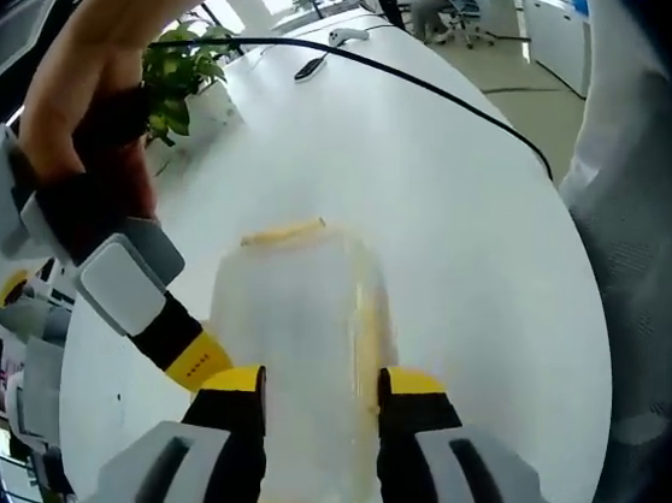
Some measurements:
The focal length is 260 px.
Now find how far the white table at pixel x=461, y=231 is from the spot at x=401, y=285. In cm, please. 7.0 cm
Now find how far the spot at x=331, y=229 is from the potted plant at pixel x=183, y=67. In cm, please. 46.2 cm
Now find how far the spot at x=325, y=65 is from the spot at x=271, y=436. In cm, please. 70.4 cm
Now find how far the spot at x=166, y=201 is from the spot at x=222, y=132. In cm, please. 20.1 cm
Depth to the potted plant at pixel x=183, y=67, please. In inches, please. 13.3 in
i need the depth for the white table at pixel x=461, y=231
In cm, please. 19.7 cm
